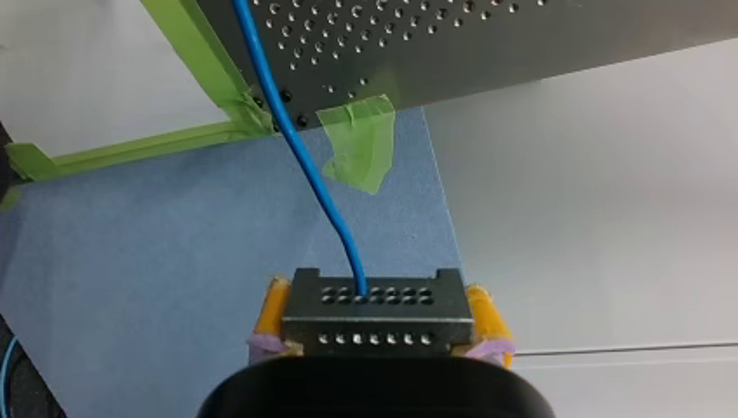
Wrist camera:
The z-distance from the camera to the spot at pixel (580,215) is 26.0 in.
Measured point to point, the spot at pixel (580,215) and the spot at pixel (684,180) are 4.9 in apart.
The camera sees the spot at pixel (693,357) at a depth of 27.4 in.
The camera is separated from the spot at pixel (641,303) by 27.9 in.
Between the spot at pixel (684,180) and the spot at pixel (161,387), the one lying at greater depth is the spot at pixel (161,387).
Along the camera's viewing axis, the spot at pixel (639,117) is 23.5 in out.
